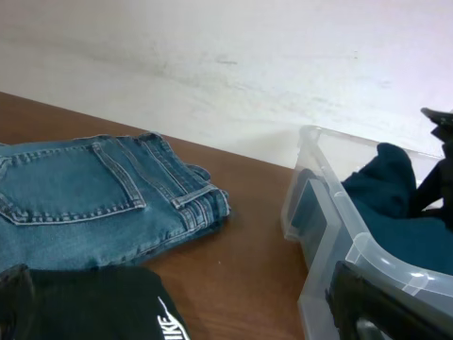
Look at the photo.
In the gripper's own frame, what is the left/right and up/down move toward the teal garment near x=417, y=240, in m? You'd move 0.200 meters to the right and 0.096 meters down.
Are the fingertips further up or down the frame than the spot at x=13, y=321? In the frame, the fingertips appear further up.
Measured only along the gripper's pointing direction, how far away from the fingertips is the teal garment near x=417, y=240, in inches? Approx. 5.4 inches.
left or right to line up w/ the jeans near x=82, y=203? I'm going with left.
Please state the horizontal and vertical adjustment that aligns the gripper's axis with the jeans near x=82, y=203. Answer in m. In the gripper frame, pointing the fingers straight at the jeans near x=82, y=203 calls for a shift of 0.104 meters to the left and 0.094 meters down.
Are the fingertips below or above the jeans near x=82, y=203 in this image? In the image, the fingertips are below the jeans near x=82, y=203.
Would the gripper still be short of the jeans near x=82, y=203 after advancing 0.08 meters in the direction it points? Yes
